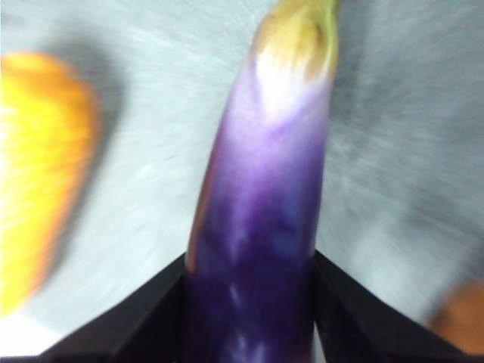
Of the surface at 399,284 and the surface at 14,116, the surface at 14,116 is higher.
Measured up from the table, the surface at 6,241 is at 3.3 cm.
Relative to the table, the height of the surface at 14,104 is 3.5 cm.
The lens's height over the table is 13.5 cm.
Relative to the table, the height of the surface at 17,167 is 3.4 cm.
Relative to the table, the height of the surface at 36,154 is 3.0 cm.
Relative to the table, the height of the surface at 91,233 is 0.0 cm.
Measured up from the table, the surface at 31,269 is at 2.1 cm.
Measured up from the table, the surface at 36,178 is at 2.9 cm.
